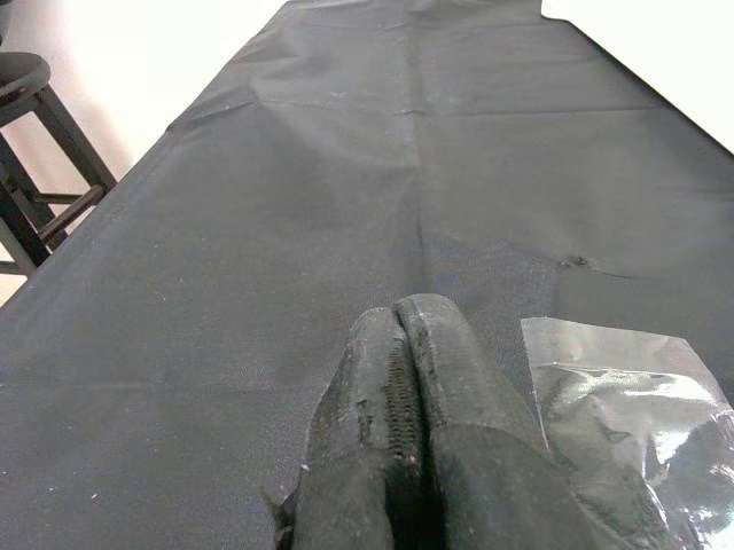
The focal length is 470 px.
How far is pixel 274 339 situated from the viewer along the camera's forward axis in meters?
0.258

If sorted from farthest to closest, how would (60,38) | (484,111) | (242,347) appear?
(60,38) > (484,111) > (242,347)

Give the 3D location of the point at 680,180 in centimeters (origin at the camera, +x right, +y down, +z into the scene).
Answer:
(21.9, -6.6, 33.0)

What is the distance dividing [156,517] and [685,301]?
276mm

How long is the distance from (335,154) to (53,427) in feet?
0.878

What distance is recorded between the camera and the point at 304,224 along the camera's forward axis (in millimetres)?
328

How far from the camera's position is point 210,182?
14.57 inches

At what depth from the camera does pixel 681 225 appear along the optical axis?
29.5 cm

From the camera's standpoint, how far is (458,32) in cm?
58.7

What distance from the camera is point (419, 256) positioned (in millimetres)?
292

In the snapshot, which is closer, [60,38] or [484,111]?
[484,111]

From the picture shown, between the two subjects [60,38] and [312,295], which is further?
[60,38]

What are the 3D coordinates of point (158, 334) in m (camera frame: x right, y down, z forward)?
(-0.120, 0.035, 0.264)

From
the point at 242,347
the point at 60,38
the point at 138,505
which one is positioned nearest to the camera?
the point at 138,505

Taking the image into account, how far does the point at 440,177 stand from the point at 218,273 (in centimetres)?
17.5

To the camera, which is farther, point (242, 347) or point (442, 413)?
point (242, 347)

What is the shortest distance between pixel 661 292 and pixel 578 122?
20.3 cm

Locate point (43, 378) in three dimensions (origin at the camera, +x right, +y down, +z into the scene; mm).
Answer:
(-169, 55, 240)

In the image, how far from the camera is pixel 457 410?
0.061m

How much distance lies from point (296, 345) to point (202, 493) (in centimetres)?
8.5

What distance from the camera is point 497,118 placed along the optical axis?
416 millimetres

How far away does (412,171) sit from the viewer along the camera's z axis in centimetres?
36.1

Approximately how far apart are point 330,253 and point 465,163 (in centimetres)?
13.8
